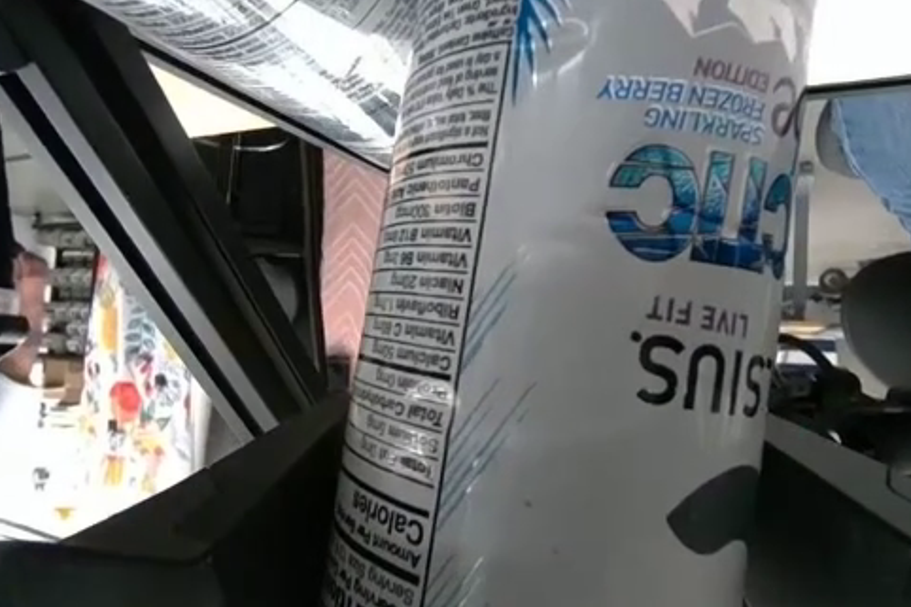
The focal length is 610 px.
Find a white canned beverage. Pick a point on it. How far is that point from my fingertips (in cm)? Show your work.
Where the fingertips would meet: at (517, 417), depth ≈ 11.0 cm
White canned beverage: at (569, 345), depth ≈ 7.0 cm
Ahead = object depth − fingertip depth = 7.0 − 11.0 = -4.0 cm
Right of the fingertips ≈ 0.2 cm
Down from the fingertips ≈ -1.5 cm
Straight-line distance = √(ahead² + right² + down²) = √((-4.0)² + 0.2² + (-1.5)²) = 4.3 cm
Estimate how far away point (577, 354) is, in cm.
7.0
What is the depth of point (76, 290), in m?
3.45
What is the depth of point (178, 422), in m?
2.80
